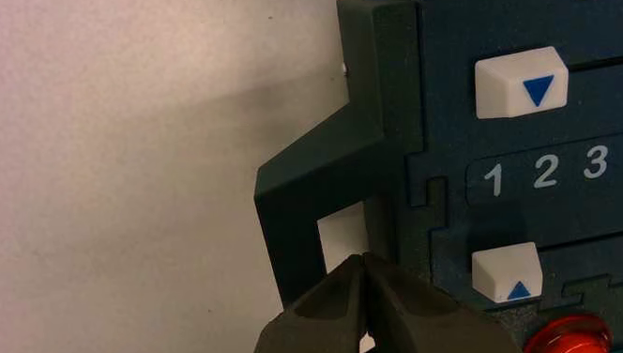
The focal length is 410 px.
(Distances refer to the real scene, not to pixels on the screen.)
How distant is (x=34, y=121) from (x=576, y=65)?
20.1cm

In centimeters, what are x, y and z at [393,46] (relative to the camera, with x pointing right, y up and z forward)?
(2.1, 3.2, 10.1)

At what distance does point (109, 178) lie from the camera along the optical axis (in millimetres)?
192

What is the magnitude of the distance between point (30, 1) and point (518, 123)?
0.17 meters

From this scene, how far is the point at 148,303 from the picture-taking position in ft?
0.74

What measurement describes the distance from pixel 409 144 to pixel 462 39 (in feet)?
0.10

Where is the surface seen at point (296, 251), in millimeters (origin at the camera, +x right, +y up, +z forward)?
(-4, -23, 123)

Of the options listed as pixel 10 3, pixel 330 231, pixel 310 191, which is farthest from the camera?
pixel 330 231

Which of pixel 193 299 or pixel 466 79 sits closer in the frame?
pixel 466 79

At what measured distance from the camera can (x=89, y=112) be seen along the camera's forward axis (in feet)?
0.58

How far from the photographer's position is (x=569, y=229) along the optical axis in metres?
0.12

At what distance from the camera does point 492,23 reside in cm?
9.9

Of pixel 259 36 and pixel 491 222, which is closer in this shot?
pixel 491 222

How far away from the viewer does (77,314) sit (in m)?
0.23

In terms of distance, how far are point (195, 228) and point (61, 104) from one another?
0.08m

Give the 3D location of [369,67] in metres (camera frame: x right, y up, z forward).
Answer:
(0.016, 0.030, 0.114)

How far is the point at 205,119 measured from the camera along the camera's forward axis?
0.593 feet

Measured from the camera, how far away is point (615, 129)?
111 millimetres

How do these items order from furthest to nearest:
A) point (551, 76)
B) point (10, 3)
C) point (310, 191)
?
point (10, 3)
point (310, 191)
point (551, 76)

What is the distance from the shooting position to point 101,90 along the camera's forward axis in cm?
17.4

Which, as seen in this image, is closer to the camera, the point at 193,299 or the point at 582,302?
the point at 582,302

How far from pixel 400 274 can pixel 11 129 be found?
0.568 ft

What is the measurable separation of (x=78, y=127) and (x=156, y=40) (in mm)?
52
